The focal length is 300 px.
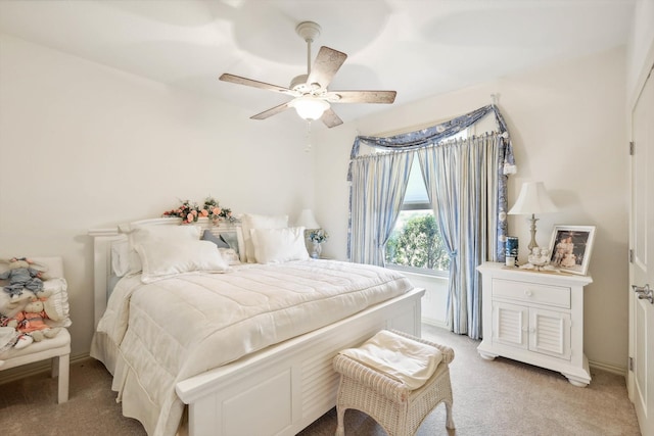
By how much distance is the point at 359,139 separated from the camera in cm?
413

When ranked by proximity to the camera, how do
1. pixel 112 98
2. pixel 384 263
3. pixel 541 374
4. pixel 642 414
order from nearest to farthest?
1. pixel 642 414
2. pixel 541 374
3. pixel 112 98
4. pixel 384 263

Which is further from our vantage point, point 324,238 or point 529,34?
point 324,238

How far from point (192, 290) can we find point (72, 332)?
5.60 ft

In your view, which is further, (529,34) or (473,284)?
(473,284)

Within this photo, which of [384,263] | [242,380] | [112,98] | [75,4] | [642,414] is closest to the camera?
[242,380]

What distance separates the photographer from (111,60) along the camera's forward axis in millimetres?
2715

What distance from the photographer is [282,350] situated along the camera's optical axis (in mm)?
1528

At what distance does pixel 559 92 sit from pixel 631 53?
20.5 inches

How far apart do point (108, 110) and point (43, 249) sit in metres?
1.36

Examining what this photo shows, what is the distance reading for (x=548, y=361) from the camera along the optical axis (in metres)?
2.36

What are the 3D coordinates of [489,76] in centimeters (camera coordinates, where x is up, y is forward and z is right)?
(143, 298, 164)

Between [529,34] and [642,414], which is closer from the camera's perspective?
[642,414]

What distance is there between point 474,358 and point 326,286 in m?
1.68

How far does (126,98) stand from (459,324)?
412 cm

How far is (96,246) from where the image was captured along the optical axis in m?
2.66

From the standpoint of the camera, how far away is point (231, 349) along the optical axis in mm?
1374

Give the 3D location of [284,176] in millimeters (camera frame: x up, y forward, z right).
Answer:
(615, 4363, -622)

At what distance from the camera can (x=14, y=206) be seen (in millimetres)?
2365

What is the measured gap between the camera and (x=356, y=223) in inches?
164

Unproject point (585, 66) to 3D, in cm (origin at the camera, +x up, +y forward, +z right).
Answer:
(132, 259, 224)

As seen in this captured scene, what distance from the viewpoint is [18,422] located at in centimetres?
183

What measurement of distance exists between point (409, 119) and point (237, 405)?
346 centimetres
